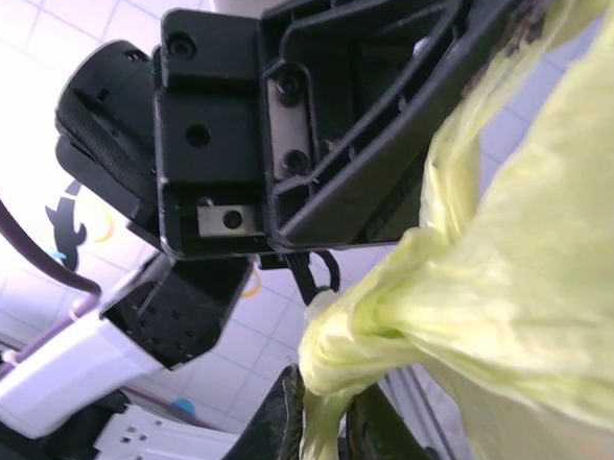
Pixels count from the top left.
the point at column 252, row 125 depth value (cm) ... 12
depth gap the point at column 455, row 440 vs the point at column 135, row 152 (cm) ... 25
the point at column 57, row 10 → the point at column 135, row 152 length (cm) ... 53
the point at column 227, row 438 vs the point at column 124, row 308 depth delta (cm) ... 13
